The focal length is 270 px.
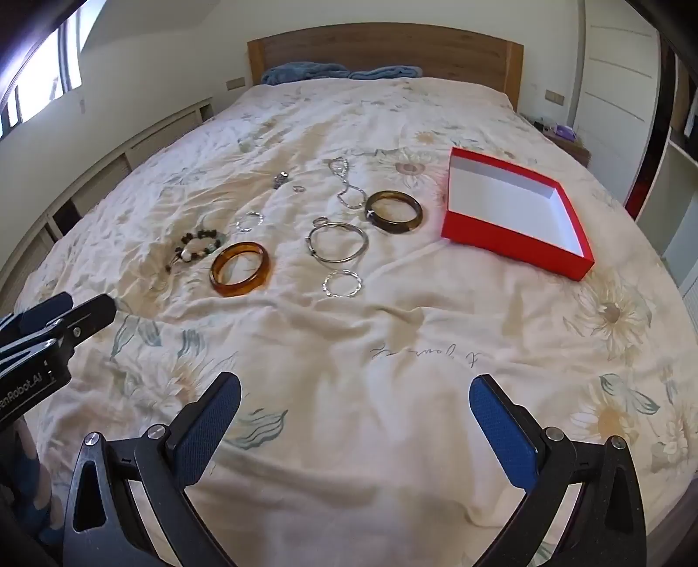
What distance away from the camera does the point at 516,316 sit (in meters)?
0.23

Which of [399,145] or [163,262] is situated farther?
[399,145]

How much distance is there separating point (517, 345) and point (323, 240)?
23.7 centimetres

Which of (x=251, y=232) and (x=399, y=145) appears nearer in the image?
(x=251, y=232)

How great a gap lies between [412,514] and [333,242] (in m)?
0.28

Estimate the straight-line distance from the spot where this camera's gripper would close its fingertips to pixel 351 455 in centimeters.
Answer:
7.6

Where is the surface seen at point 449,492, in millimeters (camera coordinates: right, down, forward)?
(61, 128, 135)

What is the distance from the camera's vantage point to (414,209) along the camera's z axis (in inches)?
13.55

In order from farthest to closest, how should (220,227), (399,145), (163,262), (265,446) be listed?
(399,145) → (220,227) → (163,262) → (265,446)

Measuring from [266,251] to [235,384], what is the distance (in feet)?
0.74

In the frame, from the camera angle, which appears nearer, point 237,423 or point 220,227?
point 237,423

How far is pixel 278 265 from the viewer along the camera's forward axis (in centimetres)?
28.5

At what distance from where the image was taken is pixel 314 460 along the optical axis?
0.16 m

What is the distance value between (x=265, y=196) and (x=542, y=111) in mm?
2086

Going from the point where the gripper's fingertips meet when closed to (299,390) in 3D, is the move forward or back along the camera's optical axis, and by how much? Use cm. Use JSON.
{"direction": "forward", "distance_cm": 6.1}

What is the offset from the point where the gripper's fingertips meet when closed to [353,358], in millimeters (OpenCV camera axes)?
(-3, 13, 85)

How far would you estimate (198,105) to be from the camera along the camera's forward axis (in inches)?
56.78

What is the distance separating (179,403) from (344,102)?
106.9cm

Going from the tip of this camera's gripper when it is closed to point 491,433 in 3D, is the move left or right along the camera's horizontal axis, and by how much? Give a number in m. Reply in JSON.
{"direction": "right", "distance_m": 0.050}

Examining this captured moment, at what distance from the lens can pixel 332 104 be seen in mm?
820

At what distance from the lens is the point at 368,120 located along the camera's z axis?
2.073 ft

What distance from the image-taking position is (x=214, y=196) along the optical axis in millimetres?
378

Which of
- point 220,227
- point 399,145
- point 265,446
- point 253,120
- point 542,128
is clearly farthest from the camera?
point 542,128

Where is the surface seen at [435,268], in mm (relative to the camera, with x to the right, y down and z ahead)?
(84, -31, 274)

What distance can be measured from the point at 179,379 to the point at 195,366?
0.067 ft

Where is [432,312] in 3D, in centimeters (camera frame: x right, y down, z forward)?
(7.0, 1.4, 23.8)

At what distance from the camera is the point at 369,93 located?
0.94 metres
